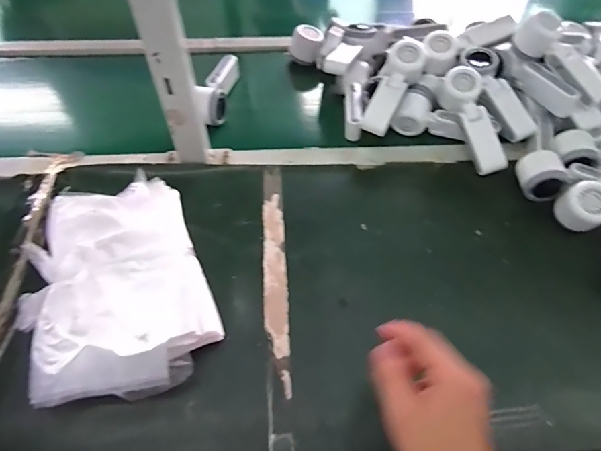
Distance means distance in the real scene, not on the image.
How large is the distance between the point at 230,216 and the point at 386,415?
1.079 feet

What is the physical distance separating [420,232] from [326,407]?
0.26m

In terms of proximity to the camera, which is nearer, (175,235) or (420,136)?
(175,235)

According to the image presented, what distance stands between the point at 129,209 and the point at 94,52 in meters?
0.51

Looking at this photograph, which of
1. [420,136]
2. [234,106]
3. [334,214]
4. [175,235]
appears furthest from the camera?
[234,106]

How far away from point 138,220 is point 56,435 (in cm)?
22.9

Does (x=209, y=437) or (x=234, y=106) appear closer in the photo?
(x=209, y=437)

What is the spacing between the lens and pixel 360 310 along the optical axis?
0.48 m

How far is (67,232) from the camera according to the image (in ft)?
1.52

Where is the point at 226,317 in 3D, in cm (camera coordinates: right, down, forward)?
(-8.5, 10.6, 46.9)

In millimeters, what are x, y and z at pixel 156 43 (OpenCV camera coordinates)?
(-163, -206, 457)

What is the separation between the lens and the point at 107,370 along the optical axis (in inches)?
15.68

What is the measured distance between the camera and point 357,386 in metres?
0.42

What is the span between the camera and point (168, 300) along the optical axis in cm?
43.3

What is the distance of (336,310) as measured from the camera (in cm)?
47.5

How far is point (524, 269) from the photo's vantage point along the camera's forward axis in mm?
536

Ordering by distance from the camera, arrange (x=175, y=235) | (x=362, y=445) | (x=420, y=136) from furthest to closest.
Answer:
(x=420, y=136) > (x=175, y=235) > (x=362, y=445)

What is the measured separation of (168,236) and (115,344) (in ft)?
0.44

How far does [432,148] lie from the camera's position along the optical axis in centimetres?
64.2

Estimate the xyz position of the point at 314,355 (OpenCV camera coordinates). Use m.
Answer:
(0.016, 0.143, 0.446)

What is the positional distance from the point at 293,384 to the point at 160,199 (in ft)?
0.89

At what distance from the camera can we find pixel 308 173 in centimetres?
60.9

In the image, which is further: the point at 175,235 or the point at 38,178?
the point at 38,178
